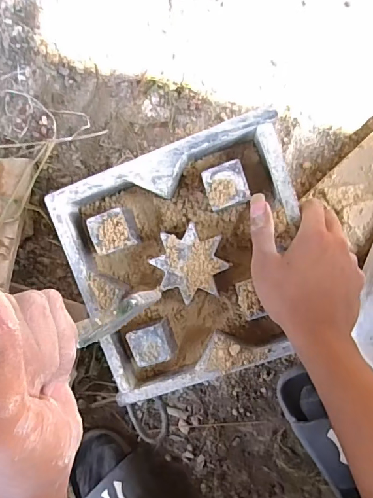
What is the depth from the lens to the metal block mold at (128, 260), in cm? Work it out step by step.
Edge pixels: (77, 290), (299, 208)
Actual size parallel to the image plane ≈ 24.1 cm
Apparent size = √((299 − 77)² + (290 − 208)²) = 237 px
Focal length ≈ 420 px
Depth = focal length × actual size / apparent size = 420 × 24.1 / 237 = 42.7 cm
